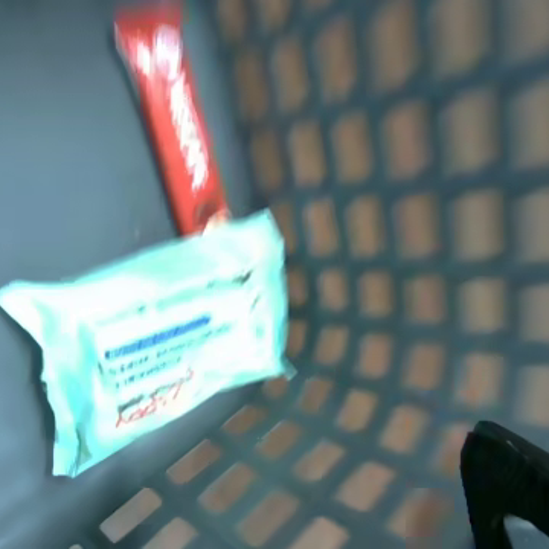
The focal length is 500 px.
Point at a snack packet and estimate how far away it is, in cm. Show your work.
Pixel: (157, 333)
Edge pixels: (134, 255), (186, 411)
Apparent span = √((186 − 134)² + (411 − 255)²) = 164 px
Physical span ≈ 7.6 cm
Distance = focal length × physical span / apparent span = 500 × 7.6 / 164 = 23.2 cm
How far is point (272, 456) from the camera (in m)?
0.238
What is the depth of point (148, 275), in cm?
22.0
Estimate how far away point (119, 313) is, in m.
0.206
